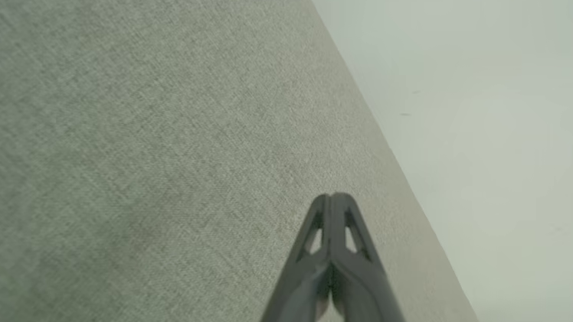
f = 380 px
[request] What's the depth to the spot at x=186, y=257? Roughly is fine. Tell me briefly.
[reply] That's 145 millimetres.
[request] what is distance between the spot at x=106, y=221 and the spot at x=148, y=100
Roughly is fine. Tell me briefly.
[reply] I get 52 millimetres.
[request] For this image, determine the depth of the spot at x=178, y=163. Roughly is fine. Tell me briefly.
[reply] 155 millimetres.
